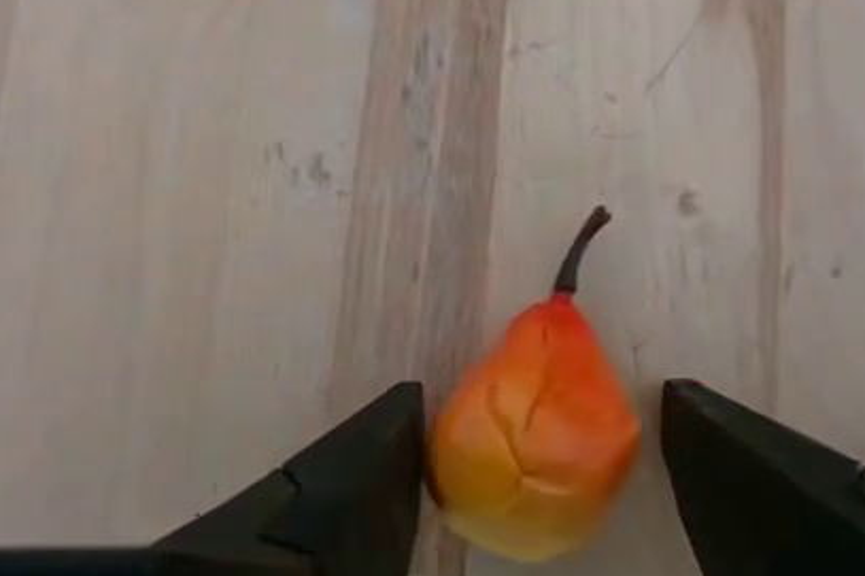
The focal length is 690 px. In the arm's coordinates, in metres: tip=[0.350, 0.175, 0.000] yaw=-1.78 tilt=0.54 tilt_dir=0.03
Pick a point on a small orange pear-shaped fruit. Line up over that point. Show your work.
Small orange pear-shaped fruit: at (532, 434)
Spot straight below the gripper: (540, 406)
Offset right in the picture ≈ 0.000 m
Offset up in the picture ≈ -0.004 m
Picture right, in the arm's axes = (cos(yaw), sin(yaw)) = (cos(-1.78), sin(-1.78)) = (-0.208, -0.978)
Picture up, in the arm's axes = (-sin(yaw), cos(yaw)) = (0.978, -0.208)
Move = offset right × picture right + offset up × picture up = 0.000 × (-0.208, -0.978) + (-0.004) × (0.978, -0.208) = (-0.004, 0.001) m
New position = tip + move = (0.350, 0.175) + (-0.004, 0.001) = (0.346, 0.176) m
Distance to move = √((-0.004)² + 0.001²) = 0.004 m
Already lined up (within 0.02 m)? 0.004 < 0.02, so yes
